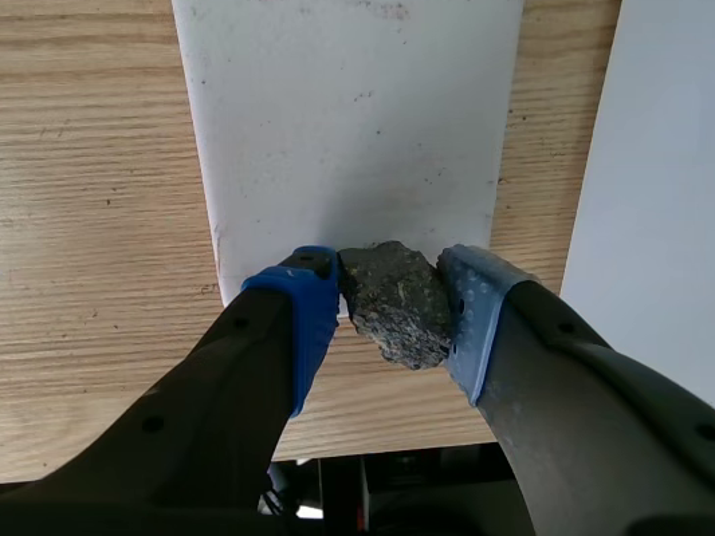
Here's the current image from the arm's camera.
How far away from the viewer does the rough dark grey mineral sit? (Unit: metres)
0.121 m
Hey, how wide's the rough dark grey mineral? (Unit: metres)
0.023 m
